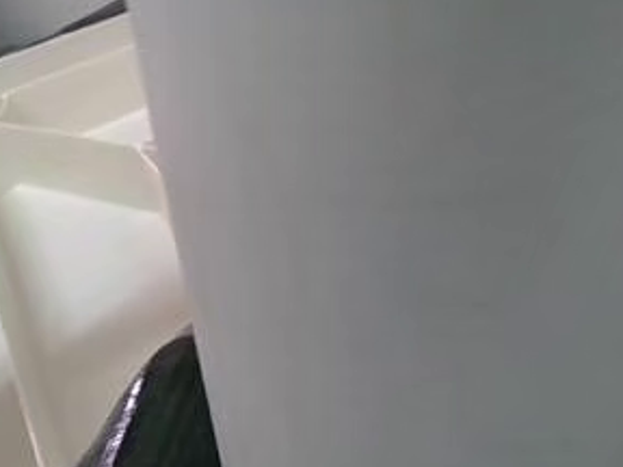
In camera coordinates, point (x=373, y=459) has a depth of 54 mm.
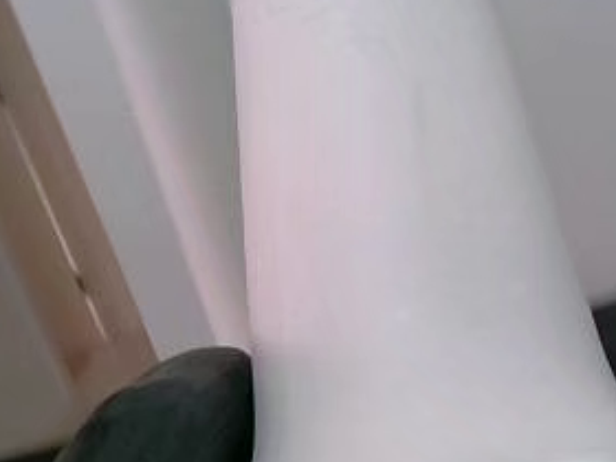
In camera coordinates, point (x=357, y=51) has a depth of 85 mm.
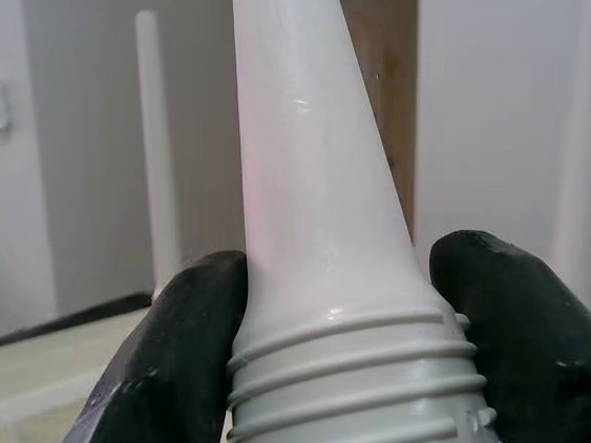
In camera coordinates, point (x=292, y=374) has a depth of 63 mm.
